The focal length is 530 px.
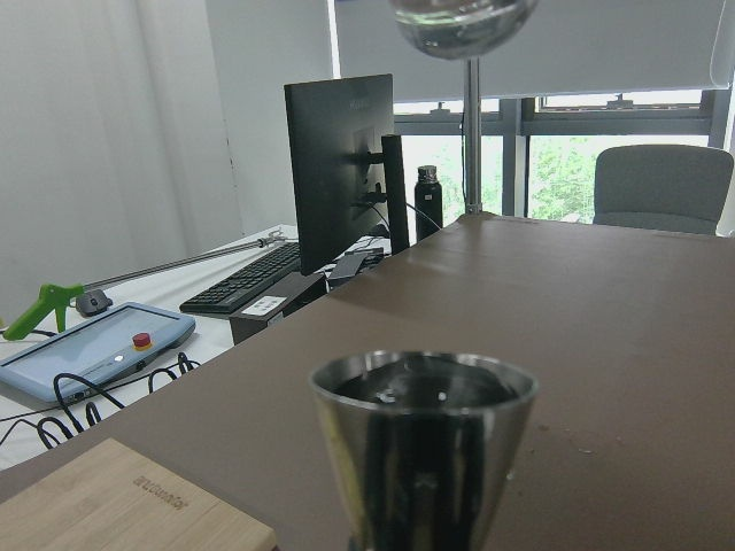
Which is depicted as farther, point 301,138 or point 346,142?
point 346,142

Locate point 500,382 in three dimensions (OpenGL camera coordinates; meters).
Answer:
(0.029, -0.023, -0.117)

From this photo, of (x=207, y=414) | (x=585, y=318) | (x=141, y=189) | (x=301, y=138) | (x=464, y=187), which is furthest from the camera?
(x=141, y=189)

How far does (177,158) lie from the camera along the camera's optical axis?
244.8 cm

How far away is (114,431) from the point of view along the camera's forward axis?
602 mm

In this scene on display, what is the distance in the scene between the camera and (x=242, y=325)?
3.113 feet

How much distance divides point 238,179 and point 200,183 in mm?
212

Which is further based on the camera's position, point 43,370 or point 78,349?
point 78,349

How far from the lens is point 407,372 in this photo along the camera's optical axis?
0.425ft

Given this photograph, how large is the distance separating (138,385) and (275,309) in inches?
10.11

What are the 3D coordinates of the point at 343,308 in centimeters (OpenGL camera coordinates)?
(-3.9, -4.8, -86.7)

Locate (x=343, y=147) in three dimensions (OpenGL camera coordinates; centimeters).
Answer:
(-4.6, 24.8, -100.8)

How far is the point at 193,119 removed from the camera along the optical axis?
2.323m

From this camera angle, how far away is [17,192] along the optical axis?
7.418ft

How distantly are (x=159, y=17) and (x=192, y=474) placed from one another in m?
2.230

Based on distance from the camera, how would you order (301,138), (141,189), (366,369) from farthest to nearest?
(141,189) > (301,138) > (366,369)

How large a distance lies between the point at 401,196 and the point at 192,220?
1716mm

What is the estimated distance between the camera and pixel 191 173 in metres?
2.444

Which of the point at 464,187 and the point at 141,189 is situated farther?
the point at 141,189

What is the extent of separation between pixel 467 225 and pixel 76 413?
34.47 inches

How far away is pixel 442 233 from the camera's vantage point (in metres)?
1.212

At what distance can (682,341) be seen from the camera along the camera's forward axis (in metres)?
0.688

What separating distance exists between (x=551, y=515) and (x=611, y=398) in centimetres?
19.4
